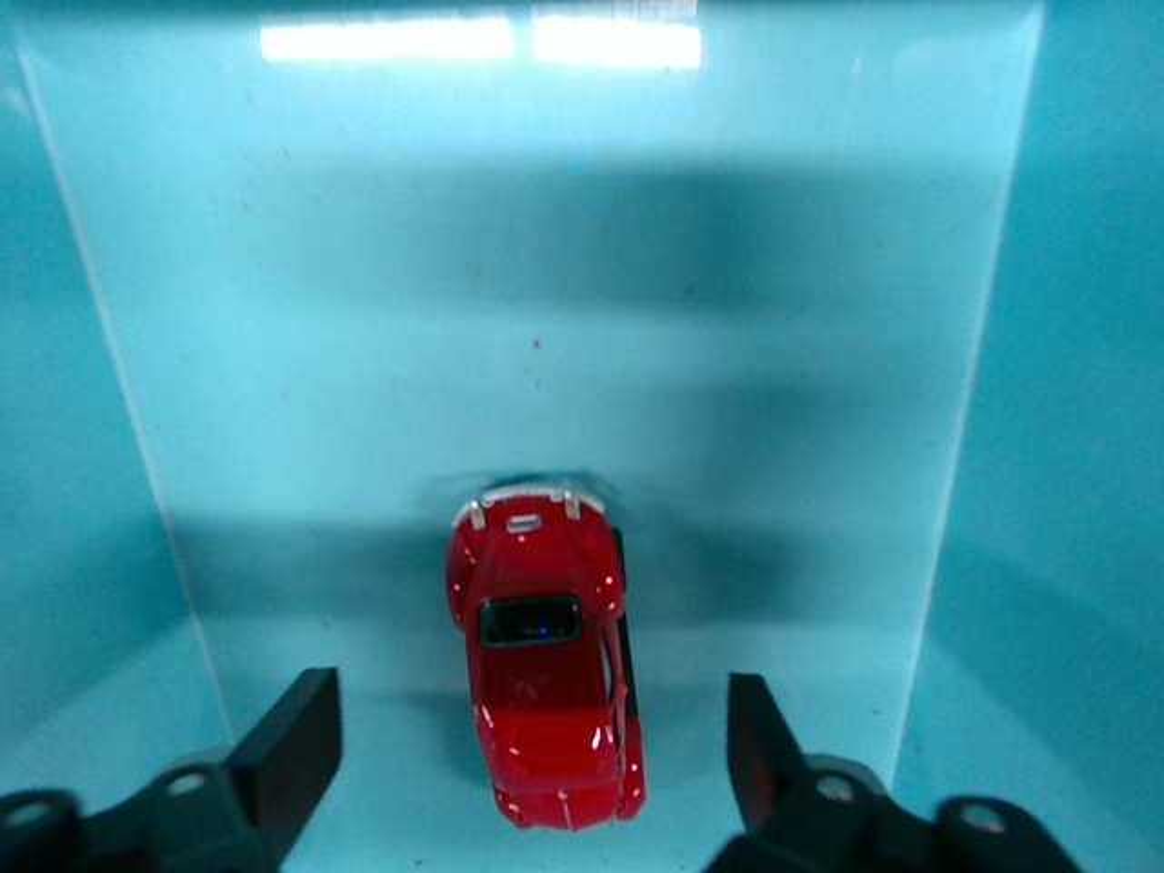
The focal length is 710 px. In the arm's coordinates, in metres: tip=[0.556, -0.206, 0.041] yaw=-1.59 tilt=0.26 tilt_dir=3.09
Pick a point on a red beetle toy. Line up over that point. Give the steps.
Red beetle toy: pixel (541, 672)
Going straight down, the gripper lands at: (540, 691)
Gap right in the image: about 0.000 m
Gap up in the image: about 0.004 m
Image right, in the arm's axes = (cos(yaw), sin(yaw)) = (cos(-1.59), sin(-1.59)) = (-0.019, -1.000)
Image up, in the arm's axes = (-sin(yaw), cos(yaw)) = (1.000, -0.019)
Move = gap right * image right + gap up * image up = 0.000 * (-0.019, -1.000) + 0.004 * (1.000, -0.019) = (0.004, 0.000) m
Goal = tip + move = (0.556, -0.206) + (0.004, 0.000) = (0.560, -0.206) m
Length of the move = sqrt(0.004^2 + 0.000^2) = 0.004 m
Lined up already (within 0.02 m)? 0.004 < 0.02, so yes
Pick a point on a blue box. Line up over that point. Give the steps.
Blue box: pixel (546, 273)
Going straight down, the gripper lands at: (540, 691)
Gap right in the image: about 0.002 m
Gap up in the image: about 0.090 m
Image right, in the arm's axes = (cos(yaw), sin(yaw)) = (cos(-1.59), sin(-1.59)) = (-0.019, -1.000)
Image up, in the arm's axes = (-sin(yaw), cos(yaw)) = (1.000, -0.019)
Move = gap right * image right + gap up * image up = 0.002 * (-0.019, -1.000) + 0.090 * (1.000, -0.019) = (0.090, -0.004) m
Goal = tip + move = (0.556, -0.206) + (0.090, -0.004) = (0.646, -0.210) m
Length of the move = sqrt(0.090^2 + (-0.004)^2) = 0.090 m
Lined up already (within 0.02 m)? 0.090 >= 0.02, so no
